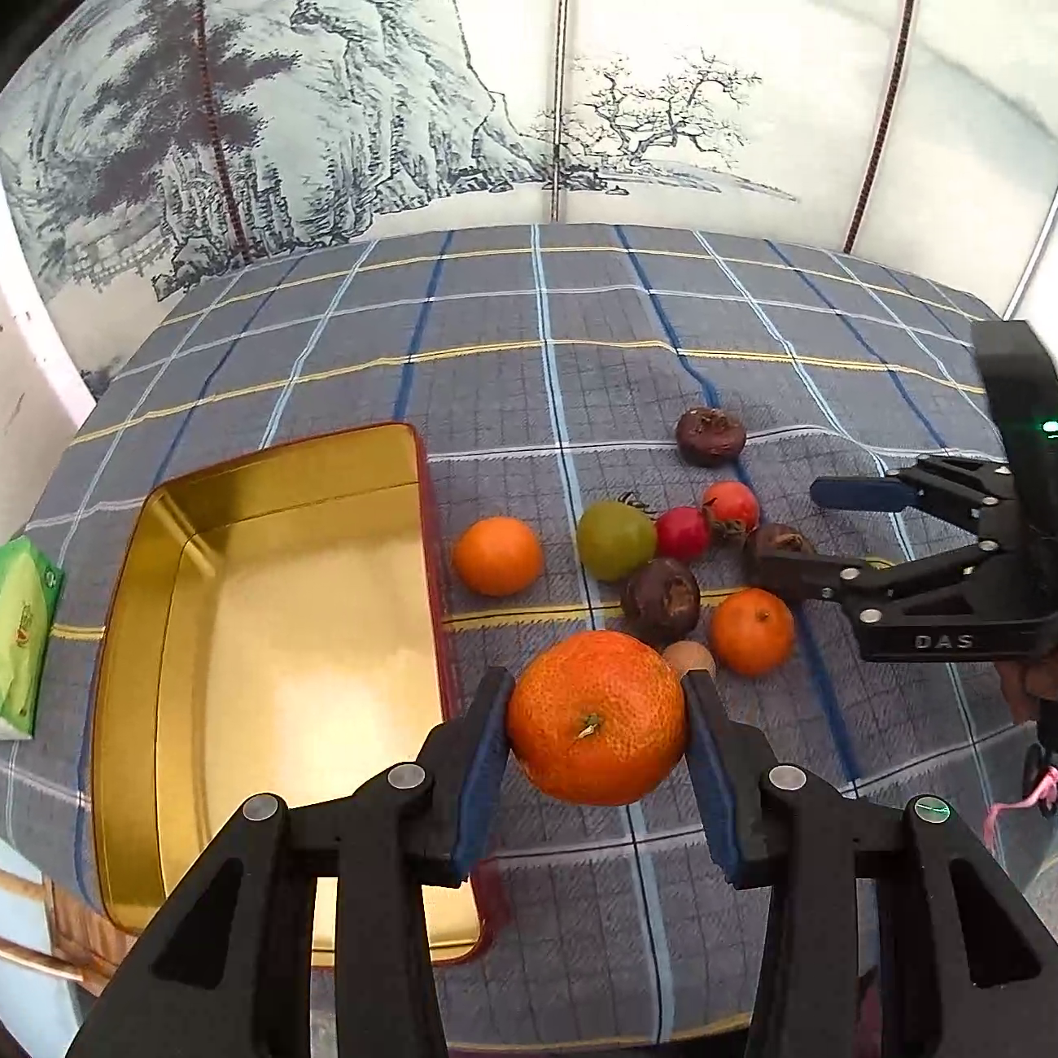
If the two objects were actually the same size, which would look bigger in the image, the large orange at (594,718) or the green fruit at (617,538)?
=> the large orange
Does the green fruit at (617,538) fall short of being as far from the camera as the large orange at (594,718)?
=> no
